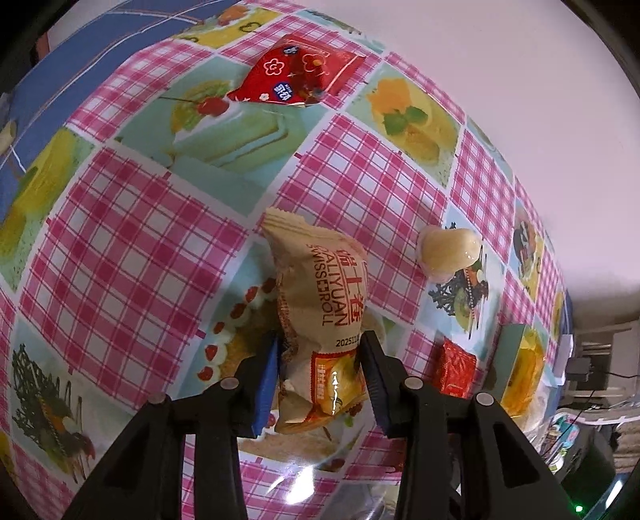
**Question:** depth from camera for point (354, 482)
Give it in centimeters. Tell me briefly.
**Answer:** In camera coordinates, point (354, 482) has a depth of 12.8 cm.

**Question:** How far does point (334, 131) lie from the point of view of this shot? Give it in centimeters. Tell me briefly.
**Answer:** In camera coordinates, point (334, 131) has a depth of 15.7 cm.

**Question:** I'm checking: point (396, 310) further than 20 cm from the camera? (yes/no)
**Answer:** no

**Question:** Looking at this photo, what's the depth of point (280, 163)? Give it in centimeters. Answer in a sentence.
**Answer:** From the look of it, point (280, 163) is 13.9 cm from the camera.

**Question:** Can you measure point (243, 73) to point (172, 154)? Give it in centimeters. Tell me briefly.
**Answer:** Between point (243, 73) and point (172, 154), the distance is 9.1 cm.

